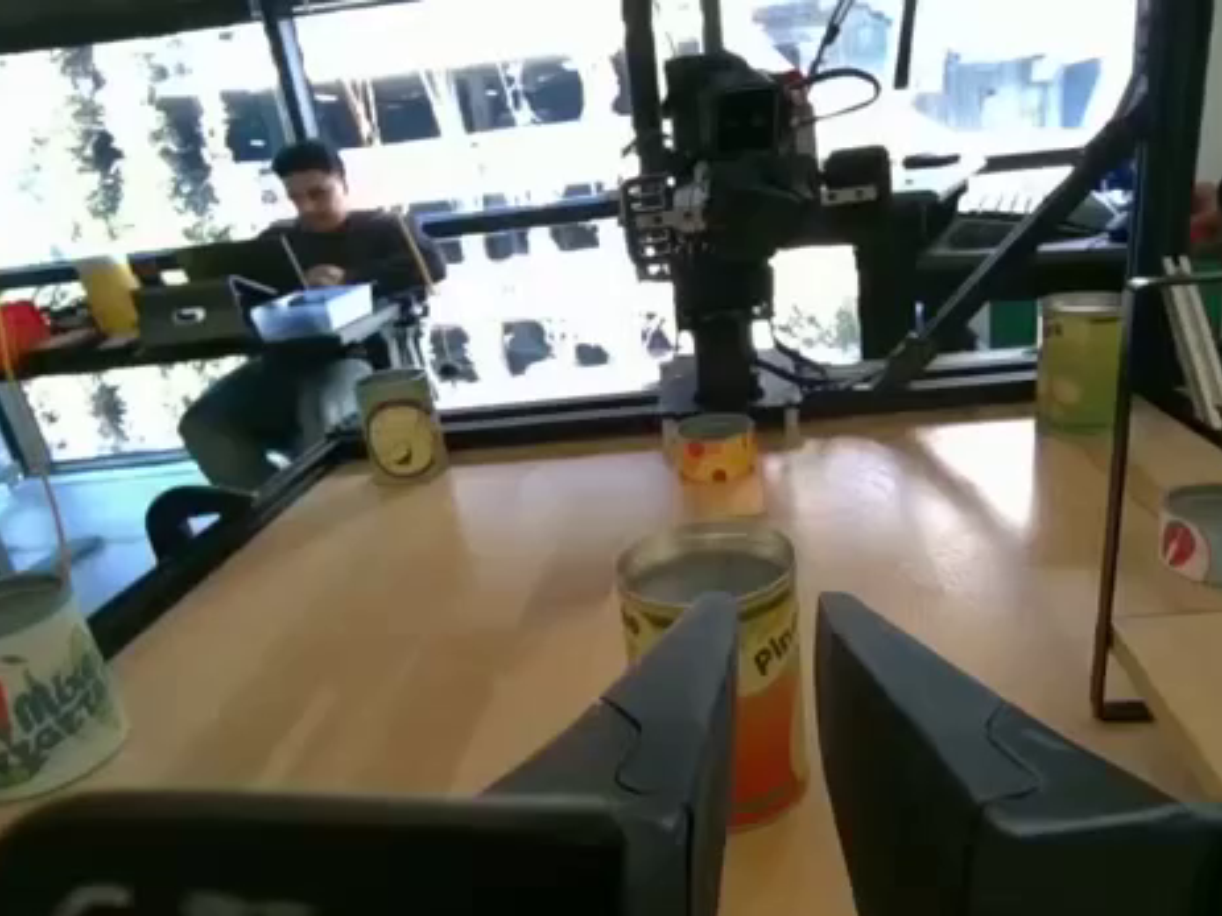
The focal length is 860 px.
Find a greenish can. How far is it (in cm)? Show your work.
Location: (1080, 315)
Edge pixels: (1079, 294), (1079, 431)
Size in pixels = 431 − 294 = 137 px
Physical size ≈ 10.3 cm
Distance = focal length × physical size ÷ size in pixels = 860 × 10.3 ÷ 137 = 64.7 cm
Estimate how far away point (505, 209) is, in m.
2.75
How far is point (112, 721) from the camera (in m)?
0.41
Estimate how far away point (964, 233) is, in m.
1.12
